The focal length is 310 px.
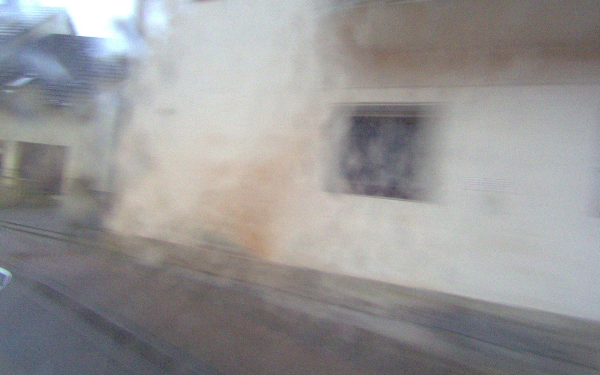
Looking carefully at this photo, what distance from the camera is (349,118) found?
14.5 ft

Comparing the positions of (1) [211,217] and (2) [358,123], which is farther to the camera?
(1) [211,217]

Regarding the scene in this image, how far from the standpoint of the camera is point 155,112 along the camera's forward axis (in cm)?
528

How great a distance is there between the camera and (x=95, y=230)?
606cm

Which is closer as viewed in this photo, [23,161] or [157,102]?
[157,102]

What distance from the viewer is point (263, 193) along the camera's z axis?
4559 mm

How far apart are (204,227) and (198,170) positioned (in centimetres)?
88

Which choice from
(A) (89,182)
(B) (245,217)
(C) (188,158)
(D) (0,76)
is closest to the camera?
(B) (245,217)

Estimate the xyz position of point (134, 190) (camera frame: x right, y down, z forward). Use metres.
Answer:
(-2.90, -0.09, 5.37)

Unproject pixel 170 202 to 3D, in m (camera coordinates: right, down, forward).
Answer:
(-2.16, 0.11, 5.10)

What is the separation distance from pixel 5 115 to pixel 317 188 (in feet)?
45.3

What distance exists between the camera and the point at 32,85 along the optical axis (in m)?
11.9

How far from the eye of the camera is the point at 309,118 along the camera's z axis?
4385 mm

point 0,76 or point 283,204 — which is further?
point 0,76

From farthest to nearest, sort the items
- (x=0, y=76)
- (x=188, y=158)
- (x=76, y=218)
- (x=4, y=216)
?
(x=0, y=76) → (x=4, y=216) → (x=76, y=218) → (x=188, y=158)

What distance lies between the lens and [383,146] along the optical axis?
14.4ft

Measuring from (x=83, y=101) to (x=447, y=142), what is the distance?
40.9 feet

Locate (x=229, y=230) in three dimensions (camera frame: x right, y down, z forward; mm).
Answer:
(-1094, 512, 4714)

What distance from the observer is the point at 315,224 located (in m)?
4.28

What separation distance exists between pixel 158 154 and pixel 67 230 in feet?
10.1

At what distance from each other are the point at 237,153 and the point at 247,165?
280mm

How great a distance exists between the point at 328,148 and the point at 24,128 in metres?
13.1

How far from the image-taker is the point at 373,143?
441 cm
